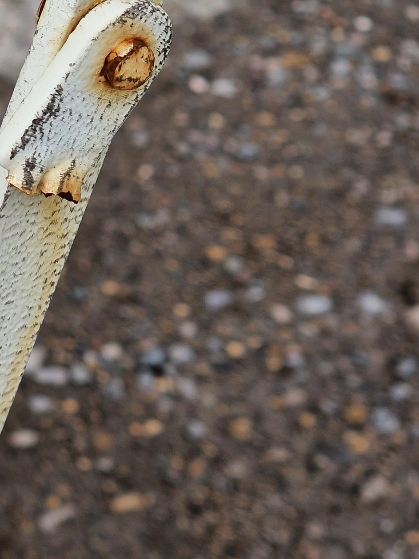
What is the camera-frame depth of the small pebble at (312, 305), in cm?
67.0
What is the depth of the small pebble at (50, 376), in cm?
64.2
